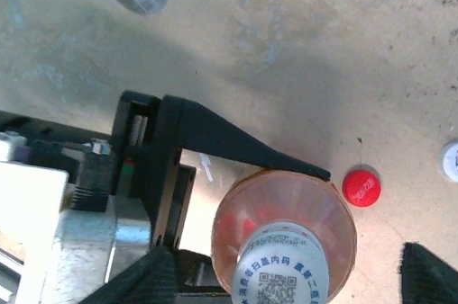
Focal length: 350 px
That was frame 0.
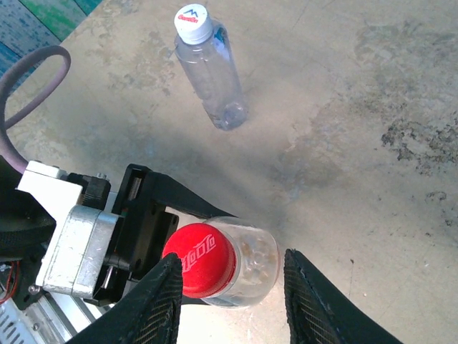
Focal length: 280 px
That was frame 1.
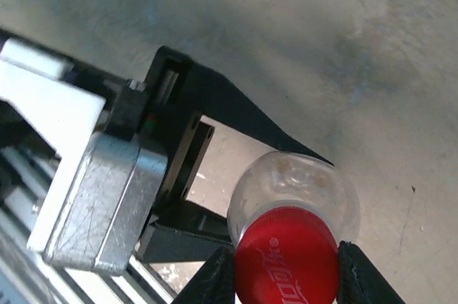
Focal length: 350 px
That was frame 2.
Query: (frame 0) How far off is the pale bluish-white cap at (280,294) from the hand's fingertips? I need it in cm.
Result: 1.6
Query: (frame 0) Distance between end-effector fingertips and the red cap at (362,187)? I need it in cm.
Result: 19.5
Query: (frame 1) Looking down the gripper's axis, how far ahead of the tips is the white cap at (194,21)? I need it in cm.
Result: 20.9
